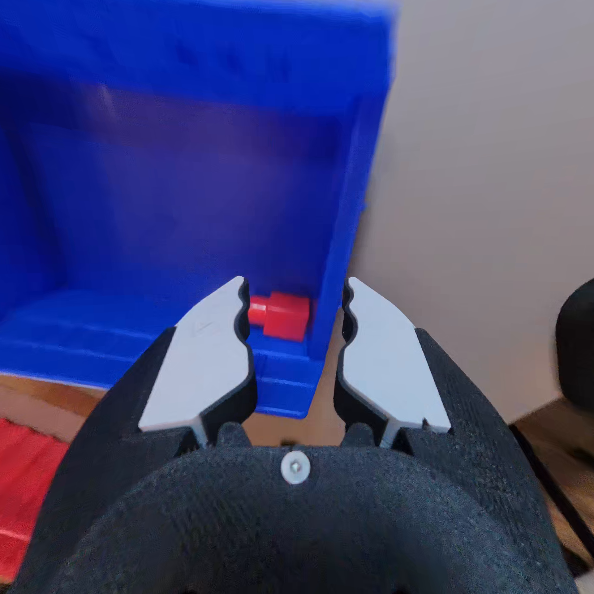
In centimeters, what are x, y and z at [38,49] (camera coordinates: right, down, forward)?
(-14.2, -13.6, 13.7)

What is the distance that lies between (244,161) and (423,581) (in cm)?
22.4

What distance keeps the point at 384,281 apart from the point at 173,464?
0.719ft

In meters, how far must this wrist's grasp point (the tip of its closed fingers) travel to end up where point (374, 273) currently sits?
0.114

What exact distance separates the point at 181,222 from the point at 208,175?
1.94 inches

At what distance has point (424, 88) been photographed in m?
0.166

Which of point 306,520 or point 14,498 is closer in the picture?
point 306,520

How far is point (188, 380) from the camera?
0.072 m

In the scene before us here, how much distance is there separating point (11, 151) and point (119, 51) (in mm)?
165

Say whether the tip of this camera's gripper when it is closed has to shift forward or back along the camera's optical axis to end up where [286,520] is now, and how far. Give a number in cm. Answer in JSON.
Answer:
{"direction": "back", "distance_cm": 10.2}

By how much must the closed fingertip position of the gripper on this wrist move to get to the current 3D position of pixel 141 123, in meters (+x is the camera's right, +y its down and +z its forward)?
(-0.116, -0.121, 0.043)

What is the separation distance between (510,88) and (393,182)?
3.34 inches

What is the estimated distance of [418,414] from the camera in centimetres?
6.4

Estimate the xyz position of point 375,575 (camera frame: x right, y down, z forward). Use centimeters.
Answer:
(1.2, 4.2, 3.8)

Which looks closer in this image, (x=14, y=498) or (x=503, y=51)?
(x=503, y=51)

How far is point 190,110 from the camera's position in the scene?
0.594 feet

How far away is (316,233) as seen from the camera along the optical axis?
0.216 m

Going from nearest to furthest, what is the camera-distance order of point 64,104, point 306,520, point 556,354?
point 306,520, point 64,104, point 556,354

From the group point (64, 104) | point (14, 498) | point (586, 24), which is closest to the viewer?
point (586, 24)

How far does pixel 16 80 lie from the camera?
0.593ft

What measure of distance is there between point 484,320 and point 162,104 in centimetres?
33.3

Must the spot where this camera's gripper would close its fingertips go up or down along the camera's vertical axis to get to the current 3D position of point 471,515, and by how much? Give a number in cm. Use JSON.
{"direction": "down", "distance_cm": 4.7}

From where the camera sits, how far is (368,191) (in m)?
0.199

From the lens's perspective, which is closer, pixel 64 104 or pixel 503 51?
pixel 503 51

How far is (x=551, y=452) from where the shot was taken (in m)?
1.497

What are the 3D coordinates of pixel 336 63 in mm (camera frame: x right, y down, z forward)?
(17, -103, 110)

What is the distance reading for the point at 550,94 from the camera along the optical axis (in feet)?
0.531
